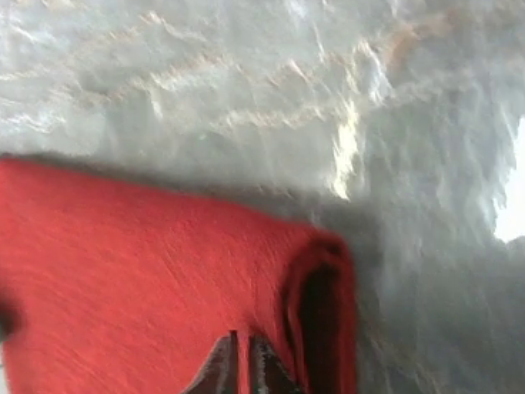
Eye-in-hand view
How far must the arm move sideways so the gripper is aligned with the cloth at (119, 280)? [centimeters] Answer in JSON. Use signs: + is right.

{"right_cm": -4.6}

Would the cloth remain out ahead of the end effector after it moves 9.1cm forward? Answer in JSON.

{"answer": false}

